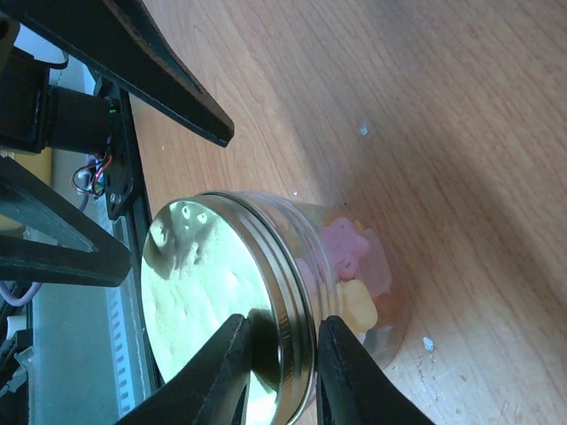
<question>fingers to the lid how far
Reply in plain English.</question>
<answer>Distance from the fingertips to the lid: 2.9 cm.</answer>
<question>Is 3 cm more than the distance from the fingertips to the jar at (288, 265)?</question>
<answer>Yes</answer>
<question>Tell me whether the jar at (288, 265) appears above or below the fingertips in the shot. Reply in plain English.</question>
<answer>In the shot, the jar at (288, 265) is above the fingertips.</answer>
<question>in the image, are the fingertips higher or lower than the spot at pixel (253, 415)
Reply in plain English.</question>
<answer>The fingertips are higher in the image.</answer>
